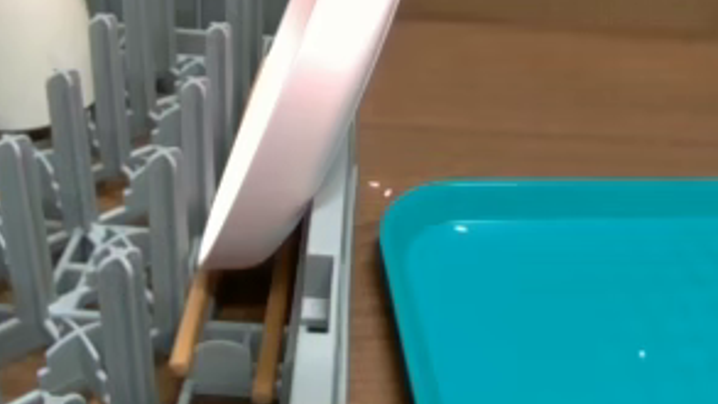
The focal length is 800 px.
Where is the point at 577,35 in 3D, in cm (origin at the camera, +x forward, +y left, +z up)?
(60.6, -16.9, 12.9)

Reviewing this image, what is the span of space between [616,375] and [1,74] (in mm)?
298

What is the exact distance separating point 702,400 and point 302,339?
0.203 meters

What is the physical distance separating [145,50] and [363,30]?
0.243m

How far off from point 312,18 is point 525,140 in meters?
0.291

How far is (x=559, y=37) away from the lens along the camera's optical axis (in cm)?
59.9

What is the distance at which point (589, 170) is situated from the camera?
1.493 ft

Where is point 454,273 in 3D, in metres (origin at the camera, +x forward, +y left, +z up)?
(0.373, -0.044, -0.032)

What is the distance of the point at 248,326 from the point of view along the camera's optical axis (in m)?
0.293

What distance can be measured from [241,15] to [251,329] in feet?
0.576

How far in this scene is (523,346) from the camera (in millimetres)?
338

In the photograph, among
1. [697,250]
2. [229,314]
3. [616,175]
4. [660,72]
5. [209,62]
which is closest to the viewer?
[229,314]

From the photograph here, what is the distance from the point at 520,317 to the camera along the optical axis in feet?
1.154

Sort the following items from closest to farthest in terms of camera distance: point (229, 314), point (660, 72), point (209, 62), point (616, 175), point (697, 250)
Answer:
point (229, 314), point (209, 62), point (697, 250), point (616, 175), point (660, 72)

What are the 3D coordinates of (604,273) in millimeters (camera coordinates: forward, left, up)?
(380, -116, -33)

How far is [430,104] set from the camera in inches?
19.77

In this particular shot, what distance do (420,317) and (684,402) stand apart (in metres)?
0.109

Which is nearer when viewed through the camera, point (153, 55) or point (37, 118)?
point (37, 118)

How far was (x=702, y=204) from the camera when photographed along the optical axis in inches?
16.67

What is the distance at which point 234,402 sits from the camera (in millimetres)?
298

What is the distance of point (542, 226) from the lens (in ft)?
1.329

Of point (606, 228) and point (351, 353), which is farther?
point (606, 228)
